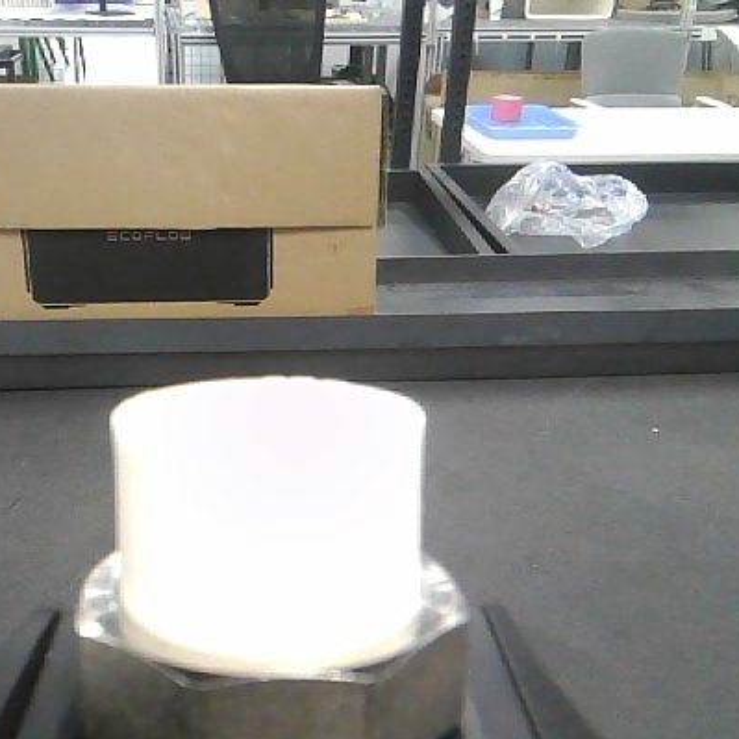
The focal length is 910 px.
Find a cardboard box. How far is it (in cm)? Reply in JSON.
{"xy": [130, 195], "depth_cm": 87.7}
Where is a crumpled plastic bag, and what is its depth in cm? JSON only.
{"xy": [571, 195], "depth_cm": 140.7}
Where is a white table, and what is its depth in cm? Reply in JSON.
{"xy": [665, 136], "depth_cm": 213.0}
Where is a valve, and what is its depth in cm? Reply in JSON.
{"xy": [267, 713], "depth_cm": 8.1}
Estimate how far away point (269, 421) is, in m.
0.096
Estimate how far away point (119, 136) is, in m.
0.854
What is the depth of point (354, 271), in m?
0.927
